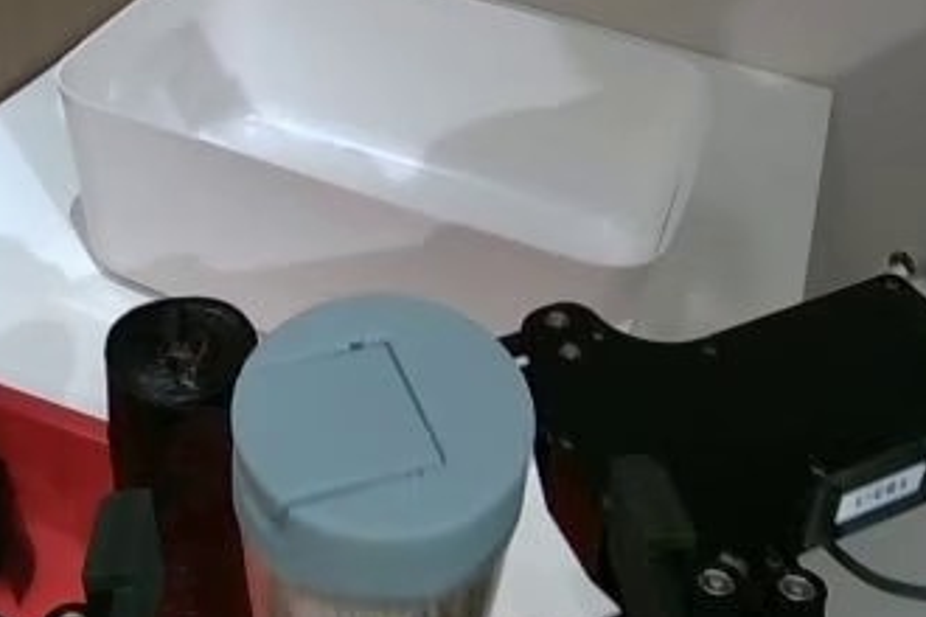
the grey-blue lid at (380, 408) - width (inches): 1.8
the white box at (307, 127)–the grey-blue lid at (380, 408) distance (inches): 20.8
camera-nearest of the grey-blue lid at (380, 408) and the white box at (307, 127): grey-blue lid
